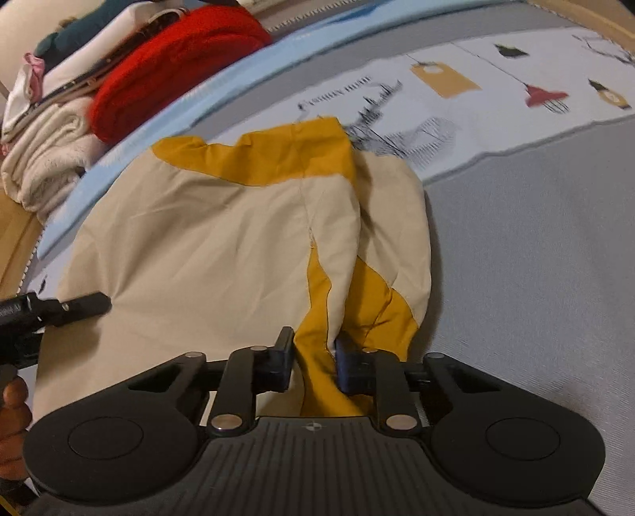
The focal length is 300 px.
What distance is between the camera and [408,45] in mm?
429

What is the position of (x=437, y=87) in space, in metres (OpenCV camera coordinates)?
(0.167, -0.244, 0.323)

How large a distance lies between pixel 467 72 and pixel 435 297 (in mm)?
358

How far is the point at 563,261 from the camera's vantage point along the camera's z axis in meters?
0.163

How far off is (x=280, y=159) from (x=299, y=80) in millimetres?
415

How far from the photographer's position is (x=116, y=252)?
16.9 centimetres

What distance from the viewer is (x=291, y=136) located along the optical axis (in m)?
0.203

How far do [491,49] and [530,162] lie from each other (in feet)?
1.051

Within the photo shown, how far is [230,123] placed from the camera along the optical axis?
50.7cm

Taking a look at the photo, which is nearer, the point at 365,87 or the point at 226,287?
the point at 226,287

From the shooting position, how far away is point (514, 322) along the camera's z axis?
16.3 centimetres

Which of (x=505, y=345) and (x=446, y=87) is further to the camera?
(x=446, y=87)

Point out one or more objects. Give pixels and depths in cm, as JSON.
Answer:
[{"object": "bed", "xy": [536, 278], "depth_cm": 16.9}, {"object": "stacked clothes", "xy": [119, 79], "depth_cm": 54.9}, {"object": "garment", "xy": [206, 246], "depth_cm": 17.3}]

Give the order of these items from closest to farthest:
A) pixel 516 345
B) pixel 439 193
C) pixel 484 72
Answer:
pixel 516 345 < pixel 439 193 < pixel 484 72

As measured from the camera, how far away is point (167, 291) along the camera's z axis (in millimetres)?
162

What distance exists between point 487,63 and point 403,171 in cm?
33.2

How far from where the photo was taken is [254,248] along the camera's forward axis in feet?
0.554

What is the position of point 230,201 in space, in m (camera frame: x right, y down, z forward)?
(-0.055, -0.043, 0.187)
